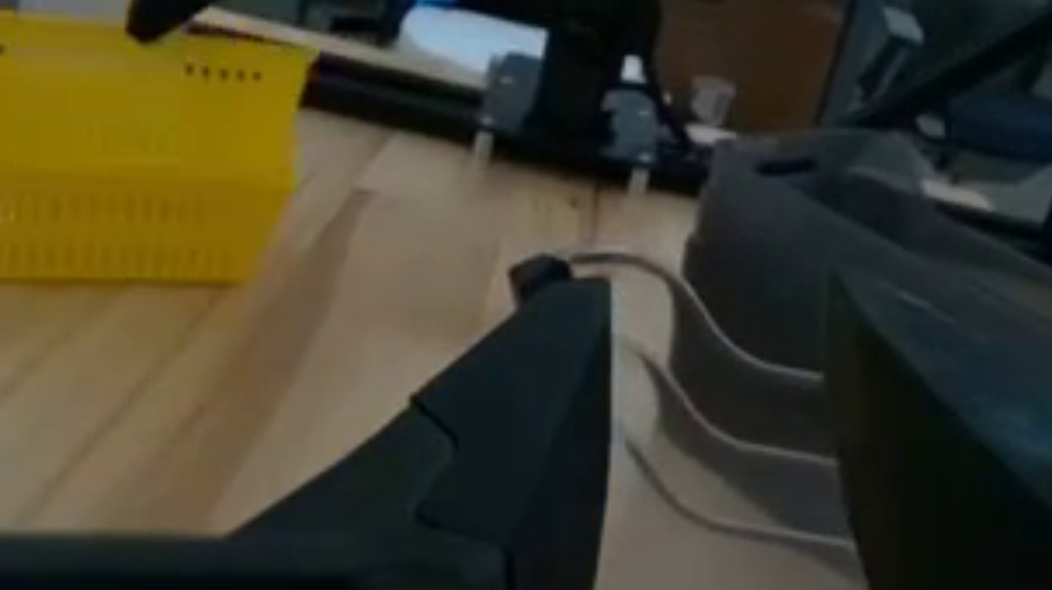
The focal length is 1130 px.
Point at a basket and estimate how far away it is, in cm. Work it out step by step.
Pixel: (105, 144)
Edge pixels: (92, 280), (117, 25)
Apparent size = √((117 - 92)² + (280 - 25)²) = 256 px
True size ≈ 11.5 cm
Distance = focal length × true size / apparent size = 1130 × 11.5 / 256 = 50.8 cm
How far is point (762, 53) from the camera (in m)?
2.79
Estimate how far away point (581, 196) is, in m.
0.76
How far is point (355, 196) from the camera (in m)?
0.67
